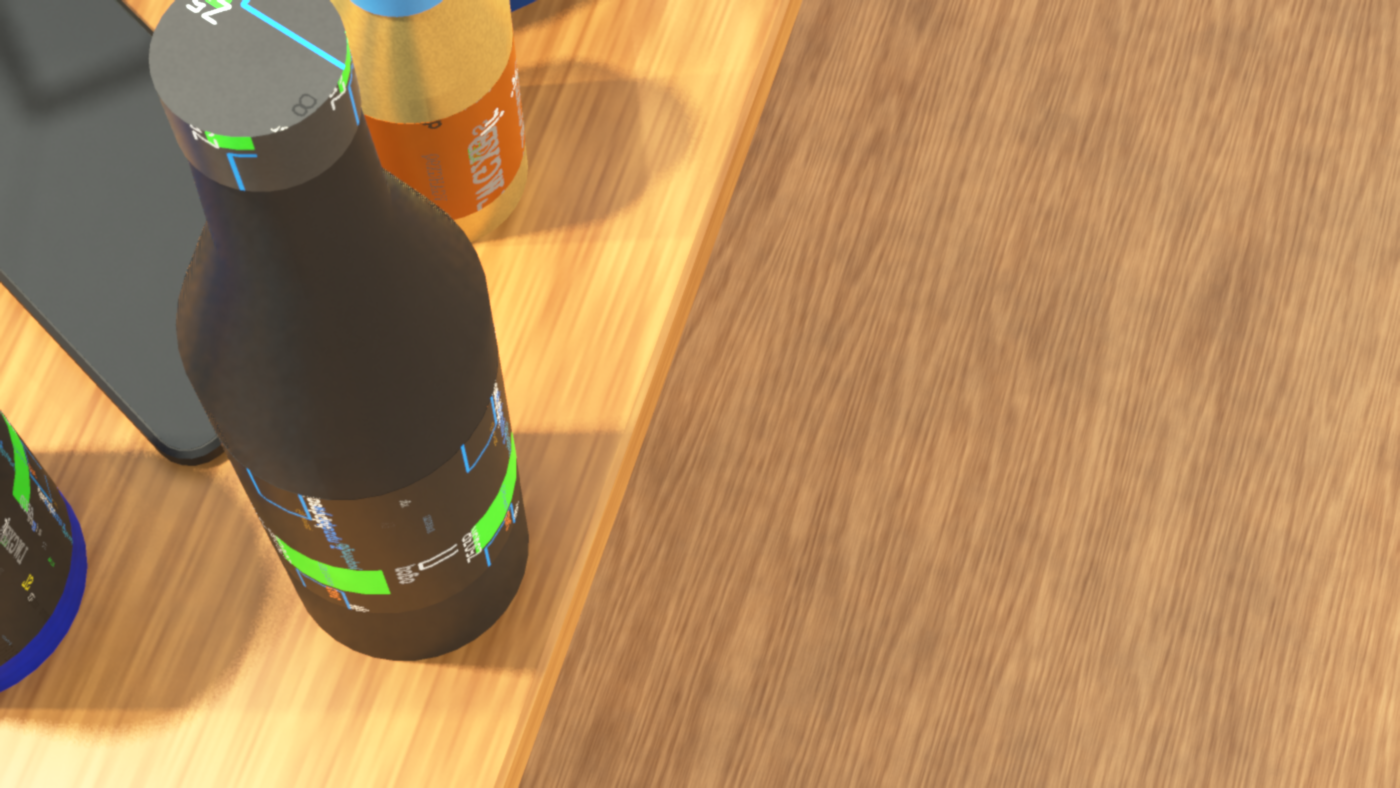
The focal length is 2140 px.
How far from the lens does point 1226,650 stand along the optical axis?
1.327 m

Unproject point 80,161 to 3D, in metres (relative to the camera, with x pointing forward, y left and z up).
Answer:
(0.569, 0.165, 0.062)

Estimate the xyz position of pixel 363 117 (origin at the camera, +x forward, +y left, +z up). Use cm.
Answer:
(34.9, 5.5, 4.5)

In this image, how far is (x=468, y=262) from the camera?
0.407 metres

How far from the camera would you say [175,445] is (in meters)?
0.538

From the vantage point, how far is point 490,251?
0.571m

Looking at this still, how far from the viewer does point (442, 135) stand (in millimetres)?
518

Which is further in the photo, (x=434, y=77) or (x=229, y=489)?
(x=229, y=489)

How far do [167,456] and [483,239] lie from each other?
101 millimetres

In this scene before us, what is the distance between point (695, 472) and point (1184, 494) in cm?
31.2

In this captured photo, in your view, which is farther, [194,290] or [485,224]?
[485,224]

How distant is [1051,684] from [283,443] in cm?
97.9

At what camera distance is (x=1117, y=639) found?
1328 mm

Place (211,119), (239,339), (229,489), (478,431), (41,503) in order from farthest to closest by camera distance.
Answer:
(229,489), (41,503), (478,431), (239,339), (211,119)

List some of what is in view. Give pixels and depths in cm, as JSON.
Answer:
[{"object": "bottle", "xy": [339, 337], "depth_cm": 37.8}]

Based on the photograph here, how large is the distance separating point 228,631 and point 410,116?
0.135 metres

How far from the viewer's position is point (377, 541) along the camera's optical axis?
1.459 feet

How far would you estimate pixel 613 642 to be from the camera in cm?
132.2
